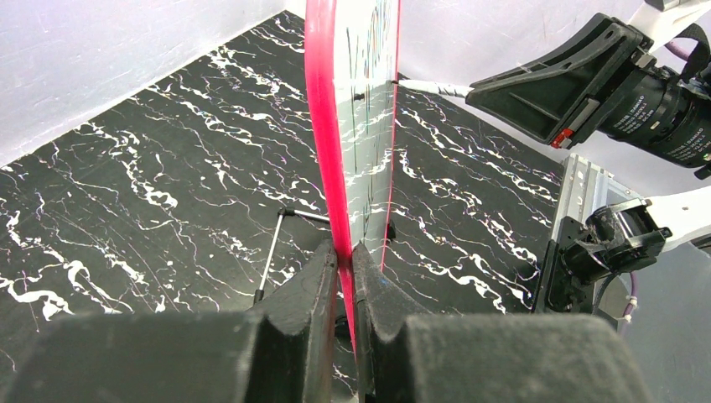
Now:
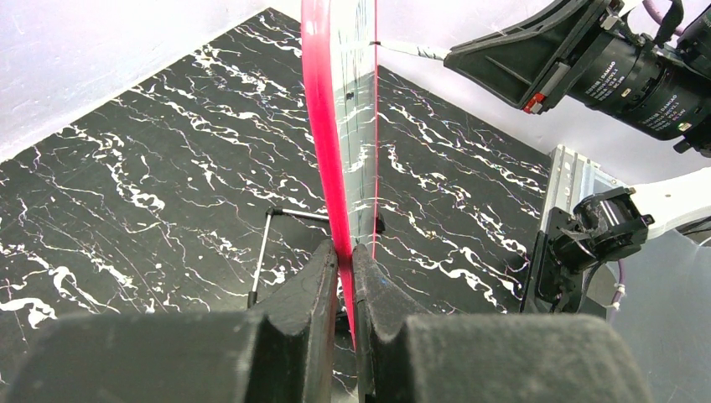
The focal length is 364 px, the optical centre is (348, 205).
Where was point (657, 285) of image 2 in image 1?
[671, 298]
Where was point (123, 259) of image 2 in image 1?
[136, 256]
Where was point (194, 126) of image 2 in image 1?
[209, 126]
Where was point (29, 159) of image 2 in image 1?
[48, 154]
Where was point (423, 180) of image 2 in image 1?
[434, 186]
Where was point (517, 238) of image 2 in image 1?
[528, 247]
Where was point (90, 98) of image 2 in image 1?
[109, 96]
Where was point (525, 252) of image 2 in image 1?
[535, 260]
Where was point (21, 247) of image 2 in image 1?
[37, 240]
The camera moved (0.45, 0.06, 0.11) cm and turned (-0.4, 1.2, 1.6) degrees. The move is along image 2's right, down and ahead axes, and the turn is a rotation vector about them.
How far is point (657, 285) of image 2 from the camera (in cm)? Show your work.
Match in image 1: (671, 298)
Lens distortion: small
With the camera's turn undone = (671, 298) rotated by (0.4, -1.2, -1.6) degrees = (659, 285)
Disparity in x = 659 - 657 = 2 px, too small to triangulate
Depth ~ 62.2 cm
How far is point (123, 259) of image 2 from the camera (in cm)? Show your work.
Match in image 1: (136, 256)
Lens distortion: small
With the camera's turn undone = (136, 256) rotated by (0.4, -1.2, -1.6) degrees = (127, 260)
Disparity in x = 127 - 123 = 4 px, too small to triangulate
Depth ~ 43.3 cm
